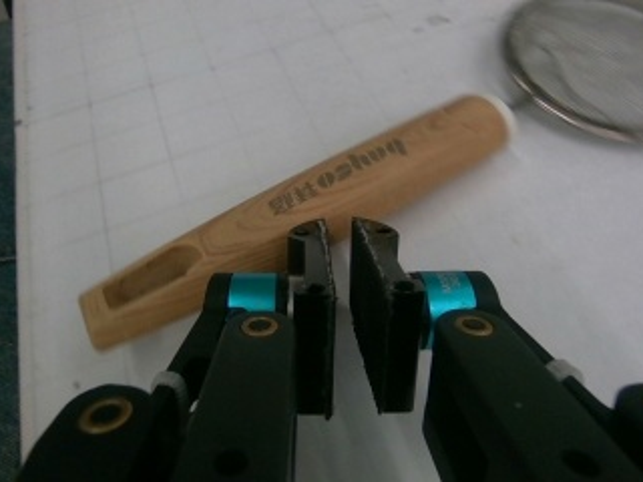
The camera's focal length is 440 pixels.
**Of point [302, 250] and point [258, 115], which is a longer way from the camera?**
Point [258, 115], it's more distant.

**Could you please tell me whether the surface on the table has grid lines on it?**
Yes, faint grid lines.

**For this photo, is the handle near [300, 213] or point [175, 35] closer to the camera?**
The handle near [300, 213].

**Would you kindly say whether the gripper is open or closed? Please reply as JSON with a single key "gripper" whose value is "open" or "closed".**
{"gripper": "open"}

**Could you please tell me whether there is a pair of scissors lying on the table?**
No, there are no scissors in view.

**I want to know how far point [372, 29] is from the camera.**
It's about 0.170 m away.

